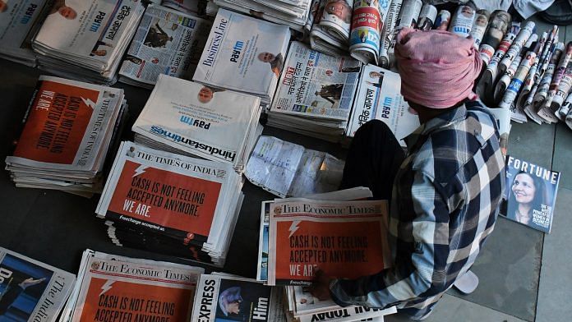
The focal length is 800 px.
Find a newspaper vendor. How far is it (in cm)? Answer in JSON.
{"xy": [426, 178], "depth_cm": 178.6}
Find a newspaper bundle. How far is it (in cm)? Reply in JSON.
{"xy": [172, 200], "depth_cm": 223.2}
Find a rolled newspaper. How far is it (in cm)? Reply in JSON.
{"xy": [517, 46], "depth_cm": 270.6}
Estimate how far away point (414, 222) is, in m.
1.808
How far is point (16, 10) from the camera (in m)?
2.643
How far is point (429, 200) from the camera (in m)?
1.788
